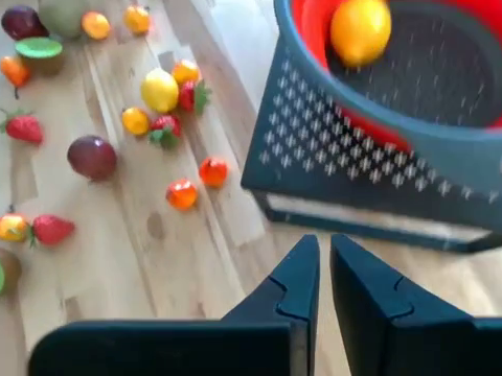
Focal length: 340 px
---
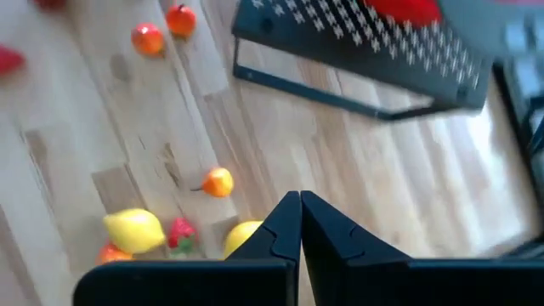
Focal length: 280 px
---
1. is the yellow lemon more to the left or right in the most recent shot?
Left
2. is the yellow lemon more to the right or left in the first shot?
Right
